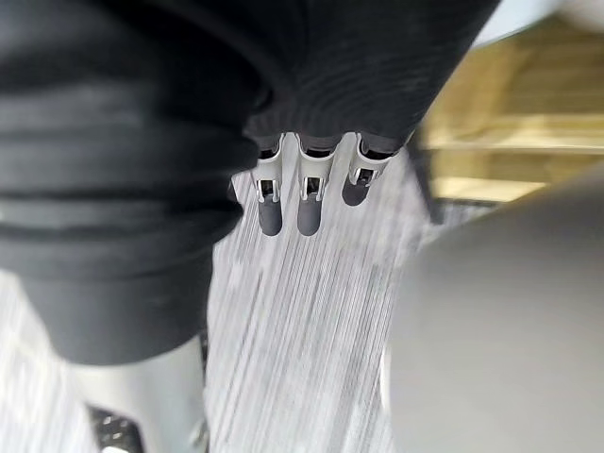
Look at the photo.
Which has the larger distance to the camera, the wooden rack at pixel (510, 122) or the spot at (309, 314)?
spot at (309, 314)
